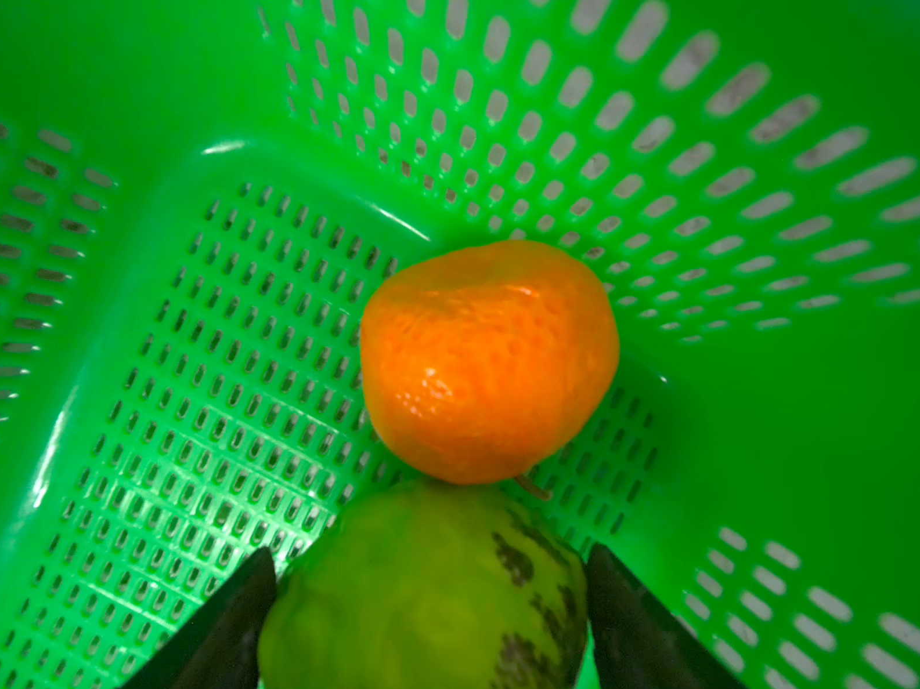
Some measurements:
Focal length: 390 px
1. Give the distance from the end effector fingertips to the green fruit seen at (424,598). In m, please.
Roughly 0.025m.
